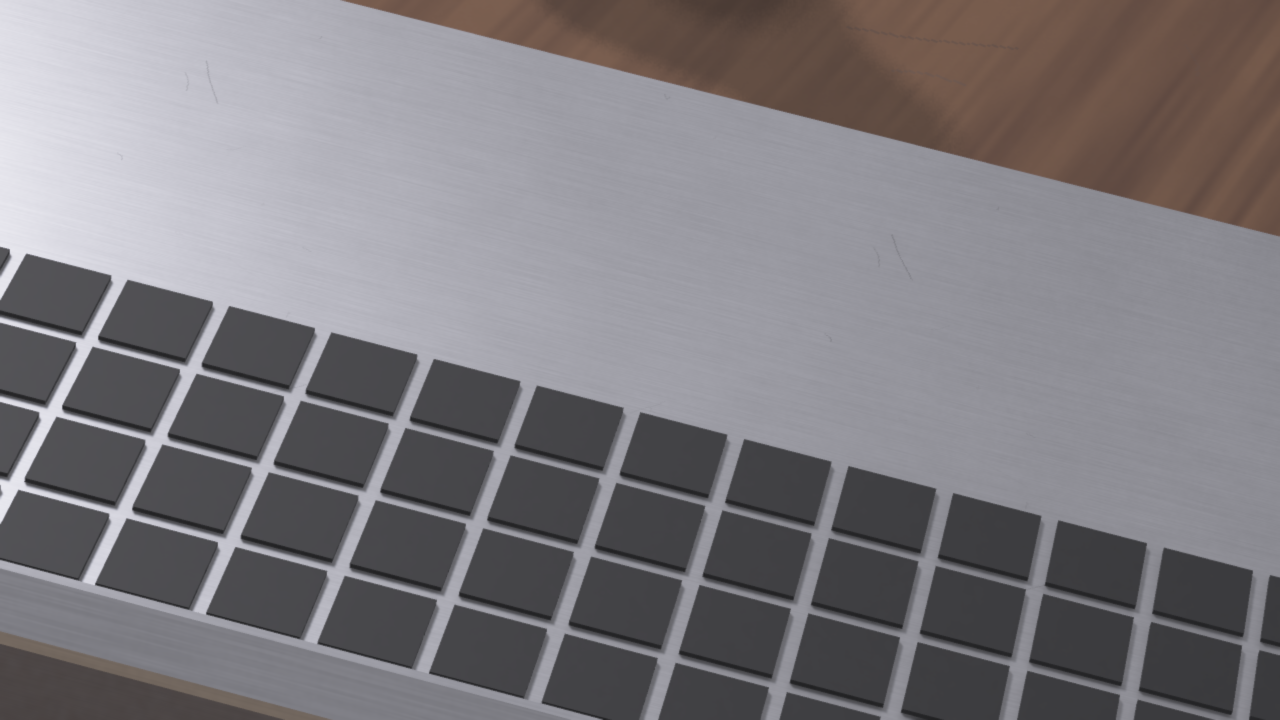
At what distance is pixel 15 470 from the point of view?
0.632 metres

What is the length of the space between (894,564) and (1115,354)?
0.076 metres

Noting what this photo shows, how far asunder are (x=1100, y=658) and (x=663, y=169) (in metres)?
0.140

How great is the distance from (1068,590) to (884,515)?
3.4 cm

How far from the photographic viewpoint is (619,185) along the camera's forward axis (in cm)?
71.0

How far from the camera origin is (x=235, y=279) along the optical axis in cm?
67.5

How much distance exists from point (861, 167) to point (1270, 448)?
0.100 meters

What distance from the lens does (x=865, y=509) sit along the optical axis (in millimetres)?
653

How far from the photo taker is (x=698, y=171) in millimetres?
717

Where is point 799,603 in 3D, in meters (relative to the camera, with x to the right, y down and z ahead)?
(0.027, 0.041, 0.635)

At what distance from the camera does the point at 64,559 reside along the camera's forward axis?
617 millimetres

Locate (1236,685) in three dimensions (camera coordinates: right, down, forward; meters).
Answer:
(0.101, 0.055, 0.633)

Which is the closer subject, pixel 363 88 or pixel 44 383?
pixel 44 383

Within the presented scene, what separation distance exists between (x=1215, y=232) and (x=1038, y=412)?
69mm

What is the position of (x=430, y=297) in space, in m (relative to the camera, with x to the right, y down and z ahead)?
(-0.038, -0.011, 0.679)

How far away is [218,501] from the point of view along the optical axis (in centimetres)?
63.2

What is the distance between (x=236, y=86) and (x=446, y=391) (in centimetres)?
9.1

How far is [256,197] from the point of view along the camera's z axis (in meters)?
0.693

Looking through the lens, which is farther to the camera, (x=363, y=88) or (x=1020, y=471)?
(x=363, y=88)

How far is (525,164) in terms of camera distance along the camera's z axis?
2.332 ft
